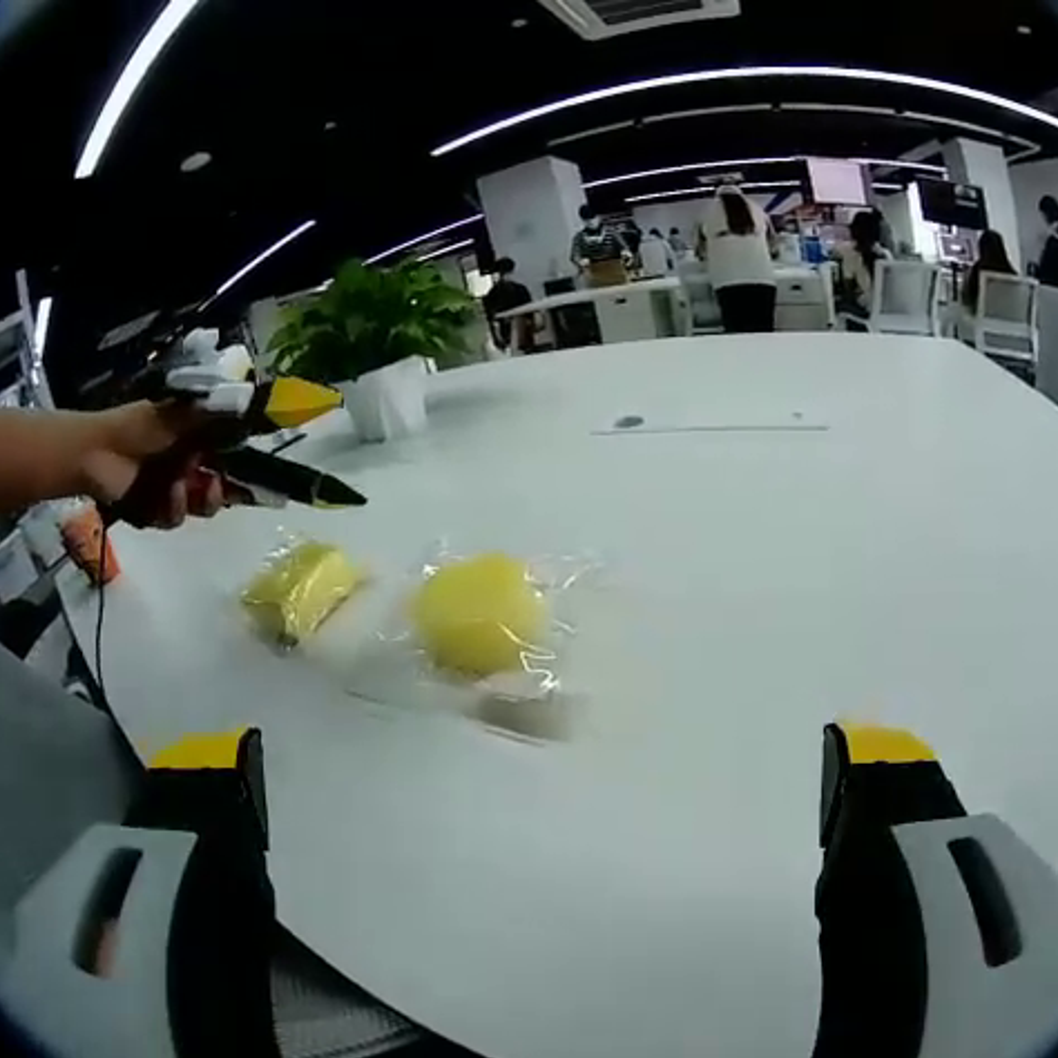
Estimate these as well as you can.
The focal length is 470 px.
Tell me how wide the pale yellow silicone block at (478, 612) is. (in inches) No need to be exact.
My estimate is 3 inches.
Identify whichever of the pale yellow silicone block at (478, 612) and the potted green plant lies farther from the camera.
It's the potted green plant.
